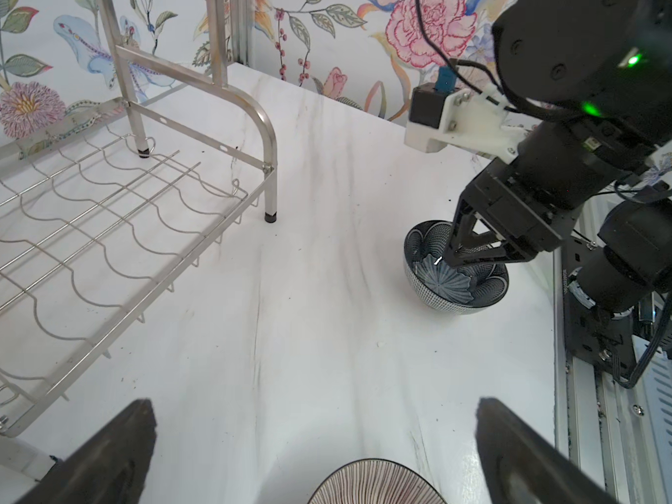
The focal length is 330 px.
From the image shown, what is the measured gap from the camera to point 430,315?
39.8cm

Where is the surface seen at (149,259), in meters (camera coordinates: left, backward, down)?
(0.219, -0.376, 0.008)

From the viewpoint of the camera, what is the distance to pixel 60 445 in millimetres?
258

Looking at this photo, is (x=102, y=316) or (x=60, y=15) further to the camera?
(x=60, y=15)

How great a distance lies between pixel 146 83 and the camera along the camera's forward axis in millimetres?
611

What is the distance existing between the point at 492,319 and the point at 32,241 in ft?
1.785

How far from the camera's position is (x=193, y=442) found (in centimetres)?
27.8

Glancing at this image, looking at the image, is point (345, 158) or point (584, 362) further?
point (345, 158)

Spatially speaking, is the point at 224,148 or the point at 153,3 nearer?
the point at 224,148

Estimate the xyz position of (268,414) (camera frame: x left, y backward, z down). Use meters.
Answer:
(0.061, -0.302, 0.134)

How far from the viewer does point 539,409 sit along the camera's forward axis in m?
0.353

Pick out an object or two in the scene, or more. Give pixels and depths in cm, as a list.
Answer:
- steel dish rack (78, 200): 40.8 cm
- pink ribbed bowl (380, 501): 25.2 cm

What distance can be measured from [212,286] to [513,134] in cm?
31.7

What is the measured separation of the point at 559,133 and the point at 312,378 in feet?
0.891

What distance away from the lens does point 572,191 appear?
223 millimetres

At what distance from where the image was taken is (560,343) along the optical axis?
40.8 centimetres

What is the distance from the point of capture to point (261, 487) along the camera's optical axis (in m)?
0.269

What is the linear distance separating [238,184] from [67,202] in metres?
0.219
